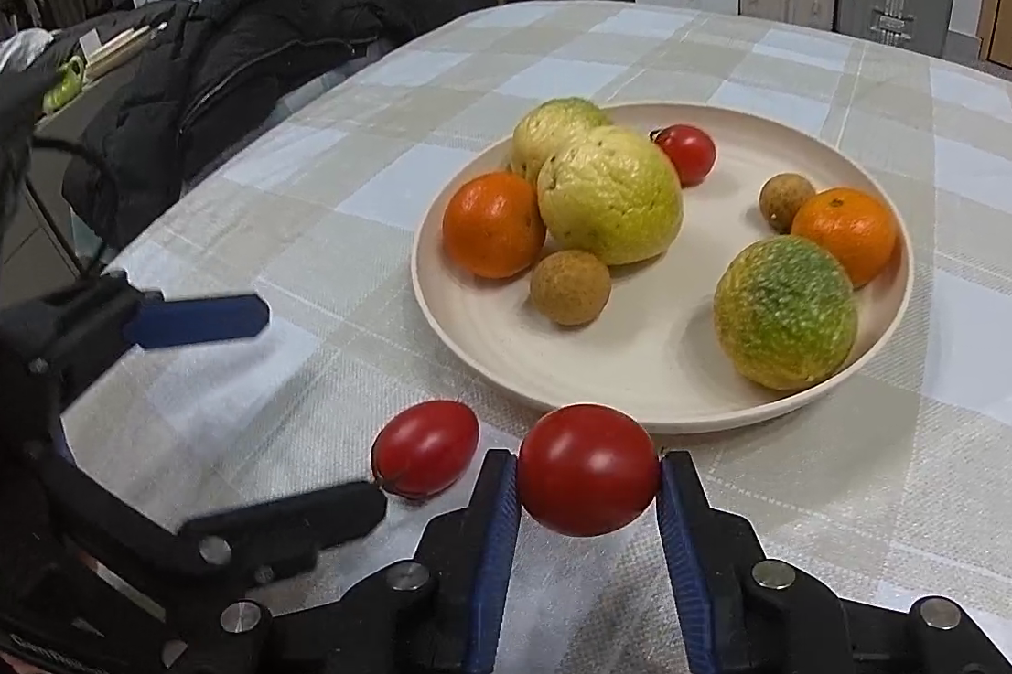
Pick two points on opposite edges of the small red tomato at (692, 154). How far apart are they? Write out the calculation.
True span ≈ 3.0 cm
Edges: (673, 125), (706, 176)
Span in the image = √((706 − 673)² + (176 − 125)²) = 61 px
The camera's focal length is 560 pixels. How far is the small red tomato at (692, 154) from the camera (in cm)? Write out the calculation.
Distance = focal length × true span / span in the image = 560 × 3.0 / 61 = 27.5 cm
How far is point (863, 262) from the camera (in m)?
0.196
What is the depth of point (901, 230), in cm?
20.1
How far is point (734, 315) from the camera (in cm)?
17.0
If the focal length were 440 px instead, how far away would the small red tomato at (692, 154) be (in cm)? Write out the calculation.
Distance = focal length × true span / span in the image = 440 × 3.0 / 61 = 21.6 cm
